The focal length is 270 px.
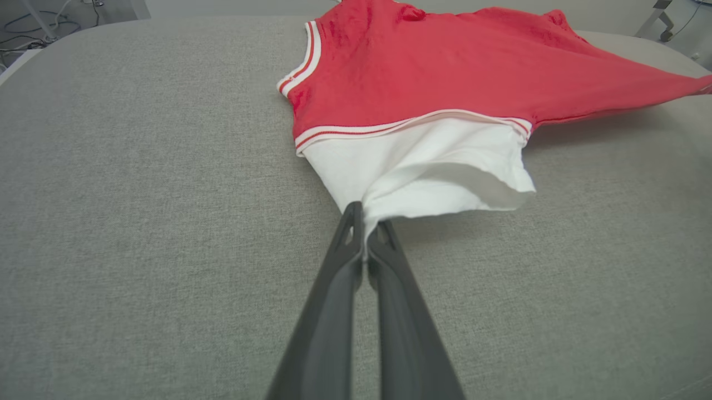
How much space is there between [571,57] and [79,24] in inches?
63.04

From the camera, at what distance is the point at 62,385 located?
125 millimetres

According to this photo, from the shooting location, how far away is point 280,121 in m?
0.23

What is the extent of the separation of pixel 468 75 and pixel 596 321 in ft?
0.78

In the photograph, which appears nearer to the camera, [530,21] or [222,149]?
[222,149]

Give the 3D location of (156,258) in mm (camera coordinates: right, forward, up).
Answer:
(-120, 161, -41)

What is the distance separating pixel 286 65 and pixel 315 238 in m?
0.19

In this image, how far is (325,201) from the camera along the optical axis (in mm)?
191

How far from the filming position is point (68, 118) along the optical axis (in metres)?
0.22

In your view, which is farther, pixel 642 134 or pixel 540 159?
pixel 642 134

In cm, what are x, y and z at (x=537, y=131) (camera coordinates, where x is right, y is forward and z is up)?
(17.1, 25.0, 5.5)

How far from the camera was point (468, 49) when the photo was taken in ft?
1.06

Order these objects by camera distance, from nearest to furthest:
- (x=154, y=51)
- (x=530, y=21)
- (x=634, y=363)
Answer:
(x=634, y=363) → (x=154, y=51) → (x=530, y=21)

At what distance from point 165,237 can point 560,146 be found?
12.67 inches

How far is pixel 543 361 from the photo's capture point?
0.16 m

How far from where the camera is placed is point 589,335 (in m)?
0.17

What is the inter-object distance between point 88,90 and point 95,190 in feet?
0.43

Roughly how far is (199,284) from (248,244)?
3.5 cm

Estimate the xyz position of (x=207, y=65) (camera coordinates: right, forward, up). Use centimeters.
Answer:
(-14.8, 26.9, 12.7)

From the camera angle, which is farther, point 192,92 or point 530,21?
point 530,21

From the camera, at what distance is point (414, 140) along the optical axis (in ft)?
0.61

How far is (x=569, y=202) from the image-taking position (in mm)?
209

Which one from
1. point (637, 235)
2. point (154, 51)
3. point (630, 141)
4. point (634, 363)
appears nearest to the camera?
point (634, 363)
